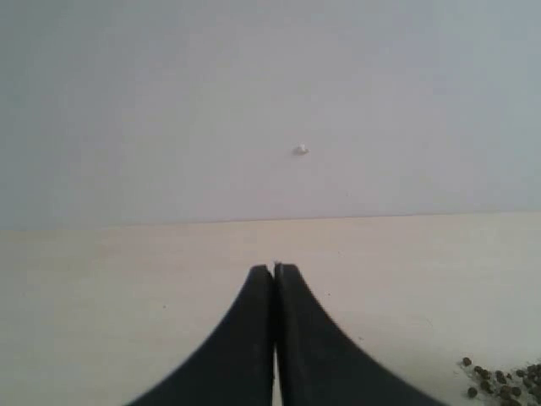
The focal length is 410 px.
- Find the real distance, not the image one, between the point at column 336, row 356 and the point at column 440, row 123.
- 682 millimetres
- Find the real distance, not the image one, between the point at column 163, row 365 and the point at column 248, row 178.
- 337 millimetres
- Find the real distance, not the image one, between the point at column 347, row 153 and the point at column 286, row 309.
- 611 millimetres
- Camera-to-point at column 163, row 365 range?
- 400 millimetres
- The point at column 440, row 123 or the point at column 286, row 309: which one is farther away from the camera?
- the point at column 440, row 123
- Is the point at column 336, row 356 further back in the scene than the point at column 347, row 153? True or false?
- false
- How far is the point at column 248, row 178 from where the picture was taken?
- 676 millimetres
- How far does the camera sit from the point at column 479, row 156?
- 719 millimetres
